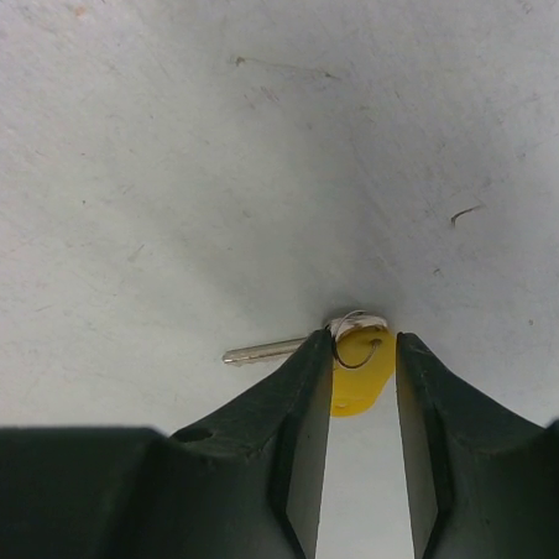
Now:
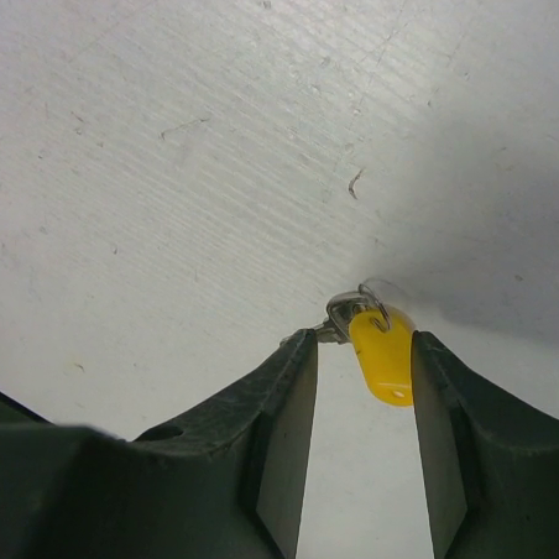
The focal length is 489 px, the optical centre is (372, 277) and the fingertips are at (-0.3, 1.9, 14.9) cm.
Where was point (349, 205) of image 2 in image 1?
[437, 233]
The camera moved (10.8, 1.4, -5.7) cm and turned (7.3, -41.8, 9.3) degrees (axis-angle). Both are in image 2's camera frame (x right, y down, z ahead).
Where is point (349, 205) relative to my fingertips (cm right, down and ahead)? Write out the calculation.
Match in image 1: (437, 233)
Lens distortion: small
Corrected for the turn = (437, 233) rotated by (-7.3, 41.8, -9.3) degrees = (929, 237)
Parallax in x = 929 - 349 = 580 px
Pixels from centre = 929 - 372 = 557 px
Depth = (focal length * move right - pixels from centre * move ahead) / parallax = (489 * 10.8 - 557 * (-5.7)) / 580 = (5281.2 - (-3174.9)) / 580 = 8456.1 / 580 = 14.6 cm
Right of the camera = (x - centre x) * depth / focal length = (349 - 372) * 14.6 / 489 = -0.7 cm
Down from the camera = (y - centre y) * depth / focal length = (205 - 277) * 14.6 / 489 = -2.1 cm
From the fingertips = (right, down, depth) - fingertips = (-0.7, -2.1, 14.6) - (-0.3, 1.9, 14.9) = (-0.4, -4.0, -0.3) cm
Would closing now pinch that exact spot? no
